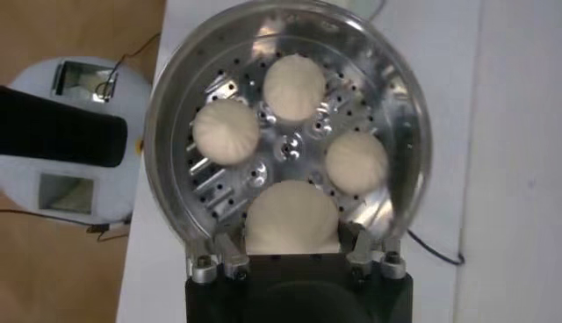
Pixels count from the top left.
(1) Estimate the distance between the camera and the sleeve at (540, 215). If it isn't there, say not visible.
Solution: not visible
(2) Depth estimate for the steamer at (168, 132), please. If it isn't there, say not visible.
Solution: Approximately 33.7 cm
